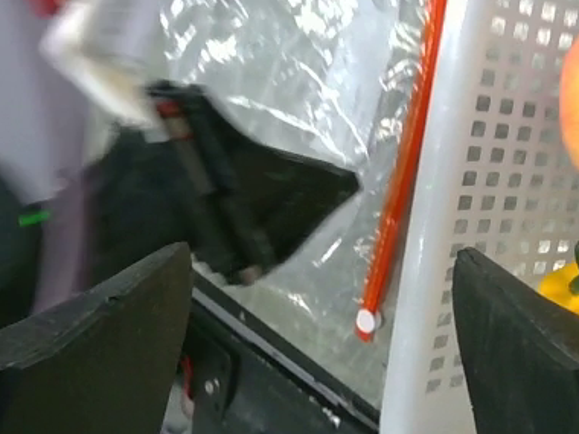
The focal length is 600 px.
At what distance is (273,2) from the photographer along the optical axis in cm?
46.6

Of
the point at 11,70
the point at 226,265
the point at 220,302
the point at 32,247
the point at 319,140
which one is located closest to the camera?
the point at 32,247

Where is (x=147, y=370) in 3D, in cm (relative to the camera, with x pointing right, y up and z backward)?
(-2.8, -3.1, -12.4)

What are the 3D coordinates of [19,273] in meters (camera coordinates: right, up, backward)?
(-0.084, -0.017, -0.194)

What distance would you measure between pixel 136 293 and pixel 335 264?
0.322 metres

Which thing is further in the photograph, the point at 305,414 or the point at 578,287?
the point at 305,414

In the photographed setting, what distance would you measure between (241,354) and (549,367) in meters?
0.459

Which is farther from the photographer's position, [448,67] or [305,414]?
[305,414]

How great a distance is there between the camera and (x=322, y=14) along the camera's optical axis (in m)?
0.426

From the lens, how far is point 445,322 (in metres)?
0.260

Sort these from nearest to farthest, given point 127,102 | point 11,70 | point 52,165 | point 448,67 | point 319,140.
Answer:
point 448,67, point 127,102, point 319,140, point 11,70, point 52,165

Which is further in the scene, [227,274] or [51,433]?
[227,274]

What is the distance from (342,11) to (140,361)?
344 mm

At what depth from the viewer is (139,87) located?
0.257 metres

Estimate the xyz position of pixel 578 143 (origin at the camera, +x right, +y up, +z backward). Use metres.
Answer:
(0.112, 0.028, -0.222)

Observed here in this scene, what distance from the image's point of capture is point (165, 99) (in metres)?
0.262

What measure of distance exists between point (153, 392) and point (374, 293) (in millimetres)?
283

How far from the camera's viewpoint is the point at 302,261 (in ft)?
1.511

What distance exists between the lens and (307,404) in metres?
0.463

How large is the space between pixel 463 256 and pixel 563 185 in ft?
0.523

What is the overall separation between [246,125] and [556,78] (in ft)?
0.969

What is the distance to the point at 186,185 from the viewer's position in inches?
10.58

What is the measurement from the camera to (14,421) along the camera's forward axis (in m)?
0.077
